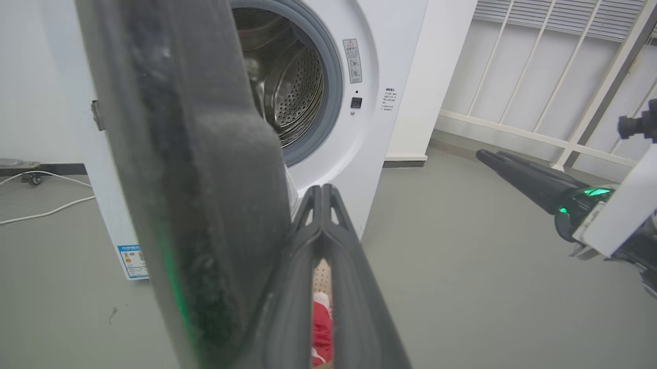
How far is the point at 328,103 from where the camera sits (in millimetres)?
517

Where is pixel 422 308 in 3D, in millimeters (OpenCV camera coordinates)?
(259, 355, 674)

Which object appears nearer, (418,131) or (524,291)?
(524,291)

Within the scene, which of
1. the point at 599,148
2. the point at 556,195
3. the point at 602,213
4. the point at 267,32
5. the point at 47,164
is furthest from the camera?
the point at 599,148

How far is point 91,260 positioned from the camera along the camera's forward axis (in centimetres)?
66.4

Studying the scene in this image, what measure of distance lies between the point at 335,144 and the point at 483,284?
25.35 inches

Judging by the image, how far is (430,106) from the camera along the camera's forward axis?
1.28 meters

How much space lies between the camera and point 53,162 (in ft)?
3.10

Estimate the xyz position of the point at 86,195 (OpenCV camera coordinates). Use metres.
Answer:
(-0.866, 0.067, 0.888)

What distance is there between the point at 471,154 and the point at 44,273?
206.5 centimetres

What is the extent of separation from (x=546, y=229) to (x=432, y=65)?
0.88 m

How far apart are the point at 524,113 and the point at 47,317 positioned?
2.18 metres

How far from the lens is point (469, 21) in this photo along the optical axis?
1106 millimetres

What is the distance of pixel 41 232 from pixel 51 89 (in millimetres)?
489

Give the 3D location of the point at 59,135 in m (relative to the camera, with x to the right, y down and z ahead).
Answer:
(-0.993, -0.157, 0.902)

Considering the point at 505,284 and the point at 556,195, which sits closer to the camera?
the point at 556,195

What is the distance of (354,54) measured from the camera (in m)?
0.48

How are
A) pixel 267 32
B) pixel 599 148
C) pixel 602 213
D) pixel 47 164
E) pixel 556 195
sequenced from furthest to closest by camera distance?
pixel 599 148, pixel 47 164, pixel 267 32, pixel 556 195, pixel 602 213

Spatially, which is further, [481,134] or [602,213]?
[481,134]

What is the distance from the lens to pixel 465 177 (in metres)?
1.38

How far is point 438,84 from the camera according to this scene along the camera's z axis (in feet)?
4.05

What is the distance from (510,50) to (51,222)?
2.22 m

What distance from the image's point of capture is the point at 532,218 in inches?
43.49
